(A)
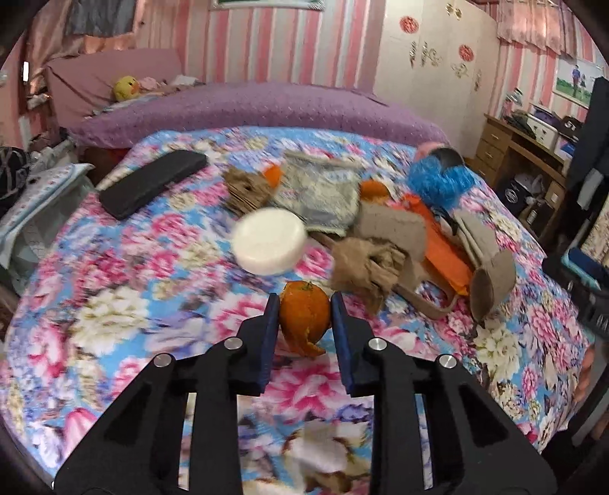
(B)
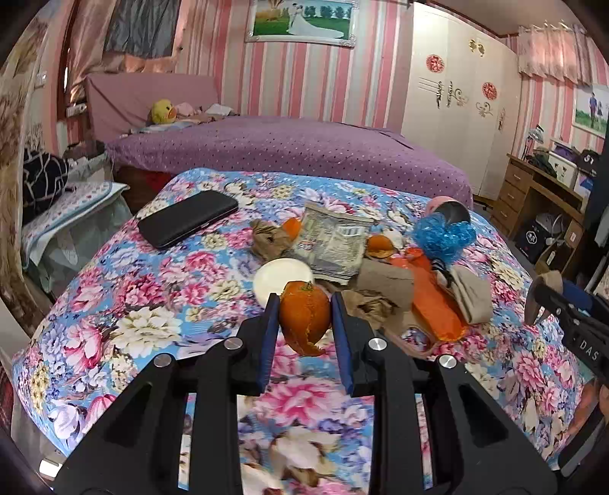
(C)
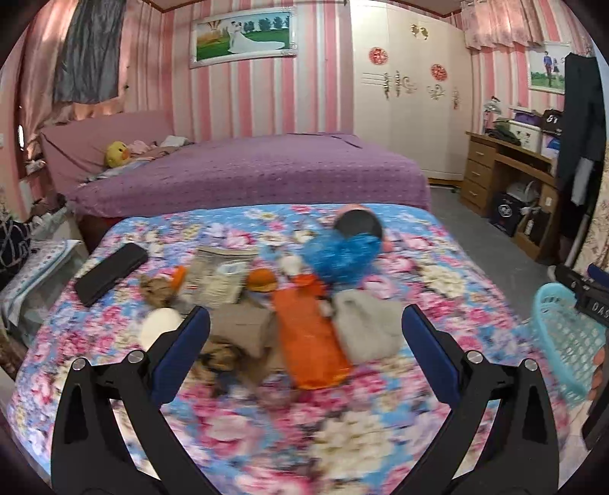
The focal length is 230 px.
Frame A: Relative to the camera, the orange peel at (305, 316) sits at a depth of 10.4 cm.
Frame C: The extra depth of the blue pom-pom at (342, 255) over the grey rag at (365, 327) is 6.7 cm.
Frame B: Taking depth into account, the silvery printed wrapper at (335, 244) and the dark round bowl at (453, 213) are 20.6 cm apart.
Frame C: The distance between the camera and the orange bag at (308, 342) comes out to 21.0 cm.
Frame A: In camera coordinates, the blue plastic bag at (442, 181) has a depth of 24.8 cm.
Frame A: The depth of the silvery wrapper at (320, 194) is 23.9 cm.
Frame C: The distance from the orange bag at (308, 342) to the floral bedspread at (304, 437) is 9.3 cm.
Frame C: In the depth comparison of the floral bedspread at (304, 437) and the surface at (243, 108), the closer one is the floral bedspread at (304, 437).
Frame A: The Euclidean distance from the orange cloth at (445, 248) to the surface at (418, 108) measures 252.8 cm.
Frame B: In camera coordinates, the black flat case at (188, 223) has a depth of 29.7 cm.
